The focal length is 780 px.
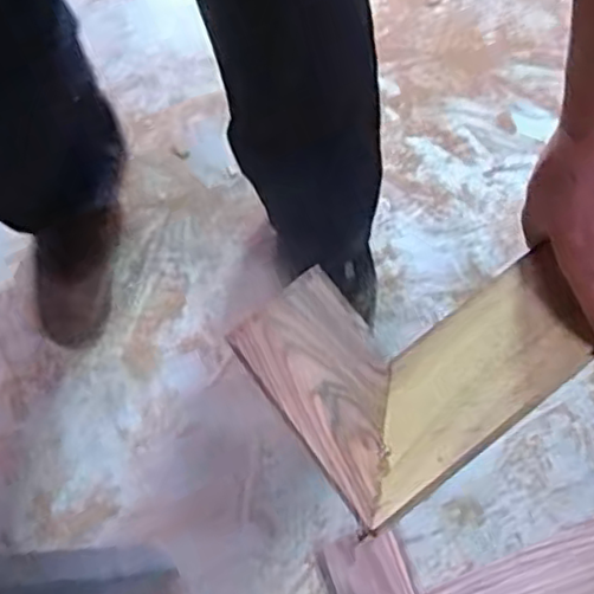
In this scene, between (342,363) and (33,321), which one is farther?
(33,321)

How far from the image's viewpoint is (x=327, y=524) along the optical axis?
2.671 feet

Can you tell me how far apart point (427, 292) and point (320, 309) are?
0.421 m

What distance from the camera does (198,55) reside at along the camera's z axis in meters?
1.131

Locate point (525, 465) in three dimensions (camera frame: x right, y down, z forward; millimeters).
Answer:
(246, 179, 825)

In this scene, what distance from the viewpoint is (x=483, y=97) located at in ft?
3.402

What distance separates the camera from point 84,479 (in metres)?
0.887

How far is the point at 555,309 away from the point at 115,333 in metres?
0.598

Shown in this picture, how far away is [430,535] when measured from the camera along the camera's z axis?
809 mm

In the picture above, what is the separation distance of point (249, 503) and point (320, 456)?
37.4 cm

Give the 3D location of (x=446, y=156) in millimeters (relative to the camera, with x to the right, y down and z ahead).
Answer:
(198, -184, 997)

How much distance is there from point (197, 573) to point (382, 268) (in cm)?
39.4

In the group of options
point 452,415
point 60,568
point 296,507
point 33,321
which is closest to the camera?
point 452,415

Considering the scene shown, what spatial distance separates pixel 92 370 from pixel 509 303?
1.897ft

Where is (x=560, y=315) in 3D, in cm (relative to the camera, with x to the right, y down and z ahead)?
(16.8, 1.1, 48.3)

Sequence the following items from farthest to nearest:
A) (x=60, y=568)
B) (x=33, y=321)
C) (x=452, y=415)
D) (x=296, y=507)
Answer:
(x=33, y=321) → (x=296, y=507) → (x=60, y=568) → (x=452, y=415)

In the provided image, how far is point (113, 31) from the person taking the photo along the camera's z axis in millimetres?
1196

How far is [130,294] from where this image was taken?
3.188 ft

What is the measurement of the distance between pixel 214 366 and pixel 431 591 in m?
0.338

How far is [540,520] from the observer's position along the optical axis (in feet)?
2.605

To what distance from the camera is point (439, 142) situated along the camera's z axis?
100.8cm

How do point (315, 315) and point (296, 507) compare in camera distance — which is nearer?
point (315, 315)

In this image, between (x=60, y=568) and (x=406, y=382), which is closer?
(x=406, y=382)
